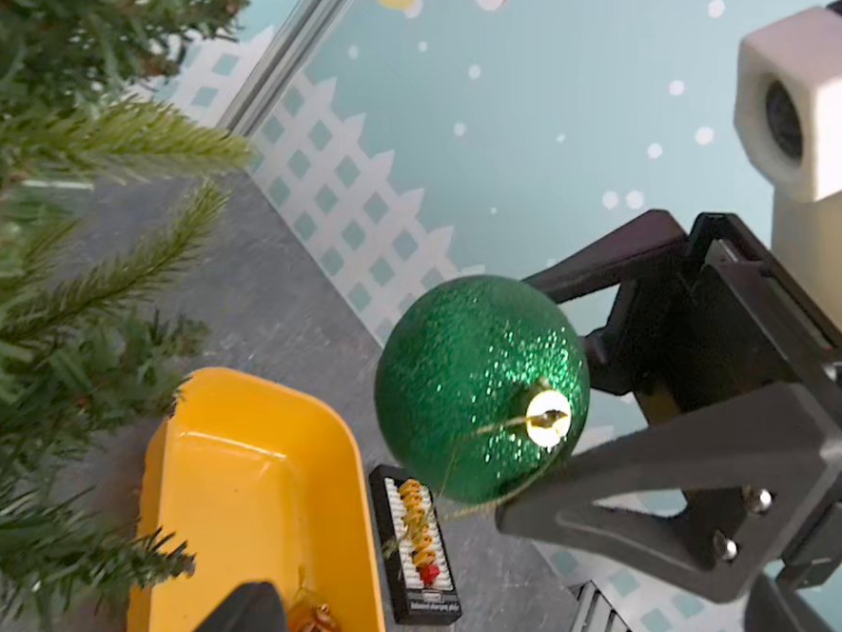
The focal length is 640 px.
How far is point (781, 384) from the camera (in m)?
0.158
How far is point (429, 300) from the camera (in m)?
0.155
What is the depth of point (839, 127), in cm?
13.5
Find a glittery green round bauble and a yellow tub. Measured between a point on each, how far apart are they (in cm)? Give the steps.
Glittery green round bauble: at (482, 345), depth ≈ 14.6 cm
Yellow tub: at (254, 472), depth ≈ 55.0 cm
Gap in the image plane ≈ 24.3 cm
Depth gap = 55.0 - 14.6 = 40.4 cm
Total distance = sqrt(gap in the image plane^2 + depth gap^2) = sqrt(24.3^2 + 40.4^2) = 47.1 cm
